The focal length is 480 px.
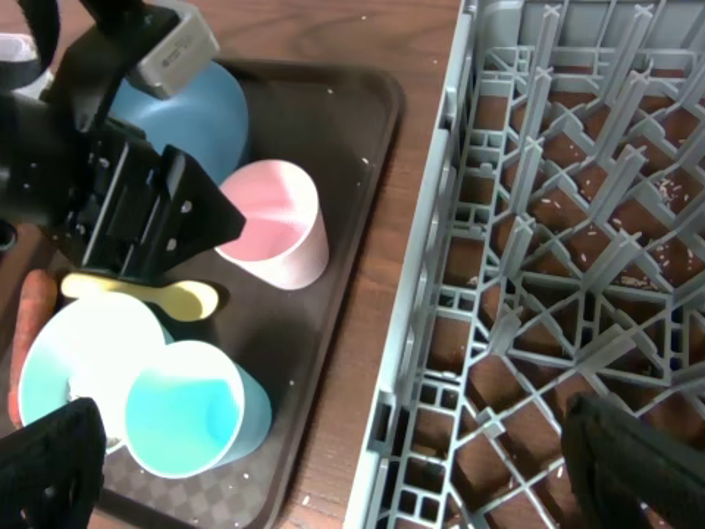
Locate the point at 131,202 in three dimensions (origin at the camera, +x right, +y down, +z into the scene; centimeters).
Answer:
(-10.3, -2.9, 21.5)

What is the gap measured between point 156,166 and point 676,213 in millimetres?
341

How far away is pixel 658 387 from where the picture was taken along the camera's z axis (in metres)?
0.296

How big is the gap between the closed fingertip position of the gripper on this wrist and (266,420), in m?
0.246

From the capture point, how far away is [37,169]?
0.649ft

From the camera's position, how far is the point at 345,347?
35.4 cm

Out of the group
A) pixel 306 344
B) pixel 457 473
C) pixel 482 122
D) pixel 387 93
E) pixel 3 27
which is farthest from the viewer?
pixel 3 27

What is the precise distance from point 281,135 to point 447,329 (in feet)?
0.761

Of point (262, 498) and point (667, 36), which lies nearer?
point (262, 498)

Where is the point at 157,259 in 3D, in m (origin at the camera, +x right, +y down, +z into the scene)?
(-0.099, -0.003, 0.236)

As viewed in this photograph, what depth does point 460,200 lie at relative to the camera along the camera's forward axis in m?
0.370

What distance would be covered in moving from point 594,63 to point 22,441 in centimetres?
44.0

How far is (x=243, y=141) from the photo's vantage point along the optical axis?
0.381 m

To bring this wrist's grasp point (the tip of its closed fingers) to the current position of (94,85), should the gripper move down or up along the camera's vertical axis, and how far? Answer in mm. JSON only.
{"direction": "up", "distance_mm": 116}

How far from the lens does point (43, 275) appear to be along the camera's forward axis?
39.7 centimetres

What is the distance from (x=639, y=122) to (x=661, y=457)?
35.0 cm

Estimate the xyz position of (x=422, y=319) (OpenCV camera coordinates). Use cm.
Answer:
(4.2, 3.4, 29.4)

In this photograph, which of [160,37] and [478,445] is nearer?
[160,37]

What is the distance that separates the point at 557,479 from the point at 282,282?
0.219 m

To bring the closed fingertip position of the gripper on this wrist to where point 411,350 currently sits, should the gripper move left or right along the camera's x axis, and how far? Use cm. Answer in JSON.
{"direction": "right", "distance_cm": 4.1}

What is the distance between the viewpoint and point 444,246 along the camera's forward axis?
1.115 feet

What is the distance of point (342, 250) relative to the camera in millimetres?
381

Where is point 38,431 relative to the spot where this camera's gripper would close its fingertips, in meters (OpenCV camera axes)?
(-0.044, -0.008, -0.022)

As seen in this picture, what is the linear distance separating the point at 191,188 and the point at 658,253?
12.00 inches

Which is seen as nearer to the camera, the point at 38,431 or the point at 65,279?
the point at 38,431

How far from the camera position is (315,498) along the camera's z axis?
319 mm

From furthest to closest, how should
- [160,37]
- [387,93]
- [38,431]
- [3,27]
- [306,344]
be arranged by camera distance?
1. [3,27]
2. [387,93]
3. [306,344]
4. [160,37]
5. [38,431]
